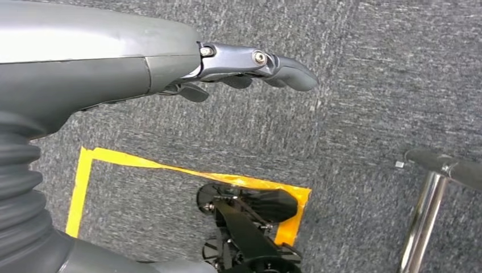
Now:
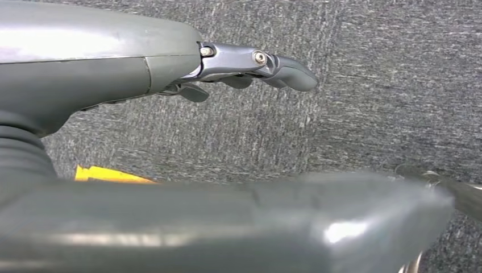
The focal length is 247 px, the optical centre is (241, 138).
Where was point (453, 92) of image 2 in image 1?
[469, 77]
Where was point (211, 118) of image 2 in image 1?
[219, 100]
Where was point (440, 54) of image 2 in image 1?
[459, 37]
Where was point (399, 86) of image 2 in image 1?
[414, 71]
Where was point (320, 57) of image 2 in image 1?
[335, 39]
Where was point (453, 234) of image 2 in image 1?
[457, 219]
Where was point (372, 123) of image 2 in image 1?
[383, 108]
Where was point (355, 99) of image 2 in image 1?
[368, 83]
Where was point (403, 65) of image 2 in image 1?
[419, 49]
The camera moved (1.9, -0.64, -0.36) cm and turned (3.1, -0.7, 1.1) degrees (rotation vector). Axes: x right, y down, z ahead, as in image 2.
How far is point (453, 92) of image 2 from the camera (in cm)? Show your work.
Same point in image 1: (469, 77)
Lens distortion: small
Without the rotation = (469, 77) rotated by (-3.1, 0.7, -1.1) degrees = (471, 86)
Parallax in x = 471 - 453 = 18 px
Pixels from centre = 471 - 241 = 230 px
Depth = (focal length * move right - pixels from centre * move ahead) / parallax = (247 * 1.9 - 230 * (-0.36)) / 18 = (469.3 - (-82.8)) / 18 = 552.1 / 18 = 30.7 cm
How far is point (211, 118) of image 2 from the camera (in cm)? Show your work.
Same point in image 1: (219, 100)
Lens distortion: small
Without the rotation = (219, 100) rotated by (-3.1, 0.7, -1.1) degrees = (222, 114)
Parallax in x = 222 - 211 = 11 px
Pixels from centre = 222 - 241 = -19 px
Depth = (focal length * move right - pixels from centre * move ahead) / parallax = (247 * 1.9 - (-19) * (-0.36)) / 11 = (469.3 - 6.84) / 11 = 462.46 / 11 = 42.0 cm
